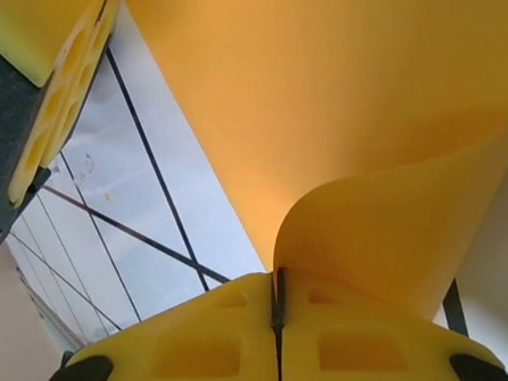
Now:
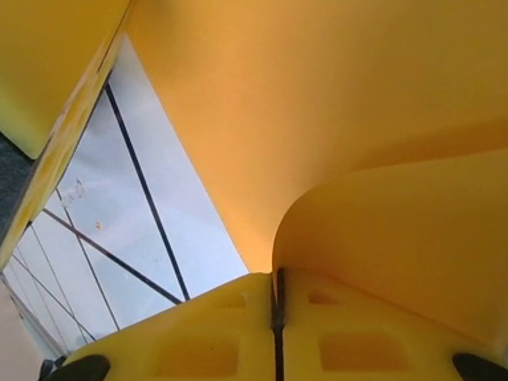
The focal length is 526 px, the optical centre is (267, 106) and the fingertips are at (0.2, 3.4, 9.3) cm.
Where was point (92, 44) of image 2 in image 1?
out of view
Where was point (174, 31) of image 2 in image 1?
out of view
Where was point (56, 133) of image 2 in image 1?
[59, 70]
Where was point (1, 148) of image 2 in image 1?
[12, 77]
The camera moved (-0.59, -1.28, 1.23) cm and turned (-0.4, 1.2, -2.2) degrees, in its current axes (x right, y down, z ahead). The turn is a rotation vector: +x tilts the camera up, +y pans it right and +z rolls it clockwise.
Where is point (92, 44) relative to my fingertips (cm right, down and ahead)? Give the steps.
Match in image 1: out of view, so can't triangulate
Estimated depth ≈ 8.2 cm
Right of the camera = (x − centre x) × depth / focal length = (92 − 267) × 8.2 / 526 = -2.7 cm
Down from the camera = (y − centre y) × depth / focal length = (44 − 106) × 8.2 / 526 = -1.0 cm
Offset = (right, down, depth) − fingertips = (-2.7, -1.0, 8.2) − (0.2, 3.4, 9.3) = (-2.9, -4.4, -1.1) cm
Is that point where the fingertips would close? no
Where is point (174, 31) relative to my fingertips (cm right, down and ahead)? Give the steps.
Match in image 1: out of view, so can't triangulate
Estimated depth ≈ 10.3 cm
Right of the camera = (x − centre x) × depth / focal length = (174 − 267) × 10.3 / 526 = -1.8 cm
Down from the camera = (y − centre y) × depth / focal length = (31 − 106) × 10.3 / 526 = -1.5 cm
Offset = (right, down, depth) − fingertips = (-1.8, -1.5, 10.3) − (0.2, 3.4, 9.3) = (-2.0, -4.9, 1.0) cm
Is that point where the fingertips would close? no
